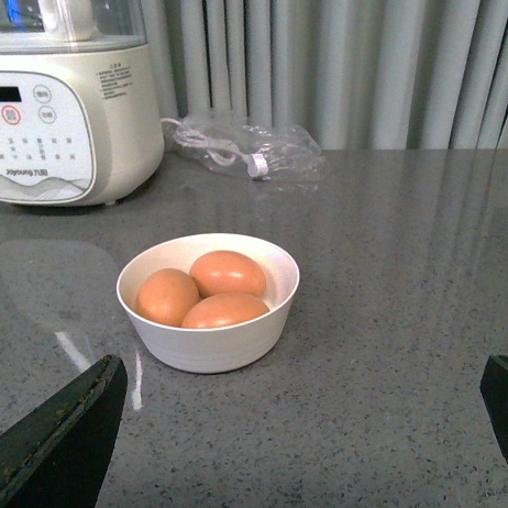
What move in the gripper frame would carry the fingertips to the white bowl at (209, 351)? left 3.7 cm, down 9.5 cm and forward 11.6 cm
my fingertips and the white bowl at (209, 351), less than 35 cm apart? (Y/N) Y
